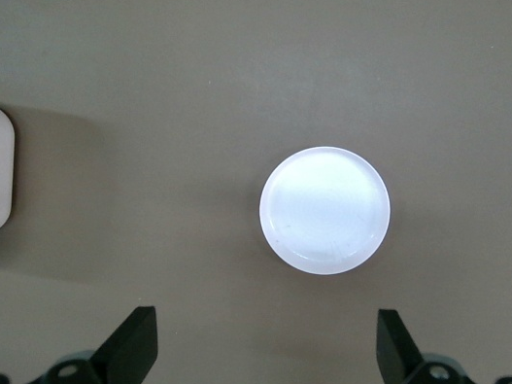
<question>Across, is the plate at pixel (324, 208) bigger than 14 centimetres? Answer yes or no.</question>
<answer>yes</answer>
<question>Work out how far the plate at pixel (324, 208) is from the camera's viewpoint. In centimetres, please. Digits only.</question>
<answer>54.6</answer>
